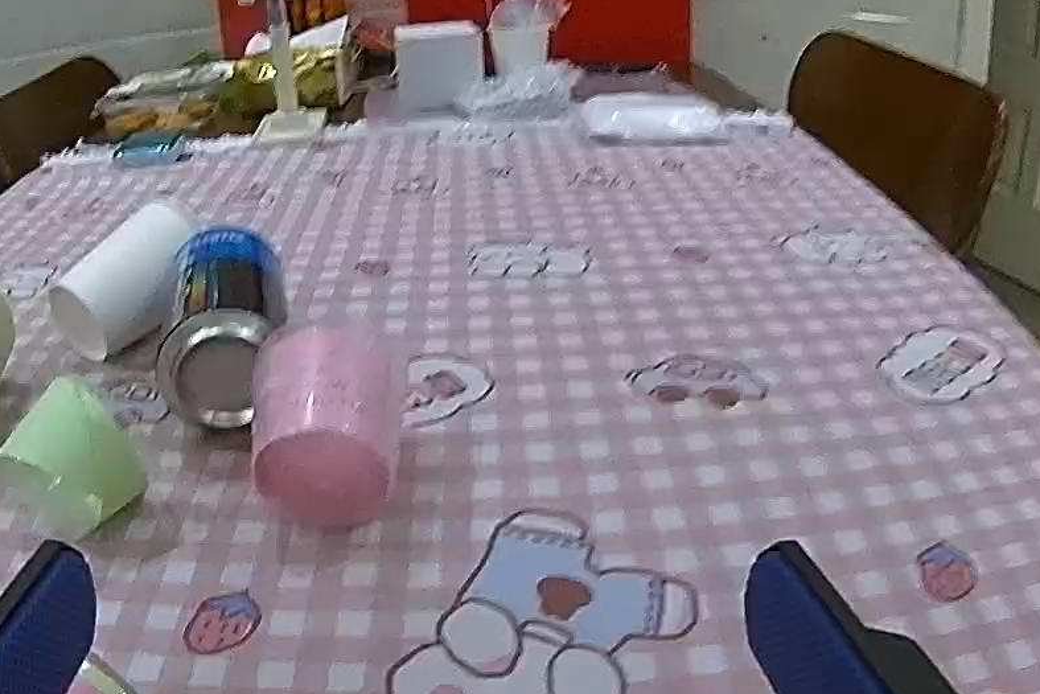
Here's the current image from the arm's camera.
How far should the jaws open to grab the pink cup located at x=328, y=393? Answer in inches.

Around 2.2 inches across.

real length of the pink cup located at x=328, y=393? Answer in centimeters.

About 8.2 centimeters.

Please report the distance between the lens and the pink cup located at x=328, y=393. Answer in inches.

12.2 inches or so.

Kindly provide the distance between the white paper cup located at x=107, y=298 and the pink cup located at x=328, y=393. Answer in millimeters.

Estimated: 189 millimeters.

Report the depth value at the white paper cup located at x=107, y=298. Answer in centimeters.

The white paper cup located at x=107, y=298 sits about 43.3 centimeters away.

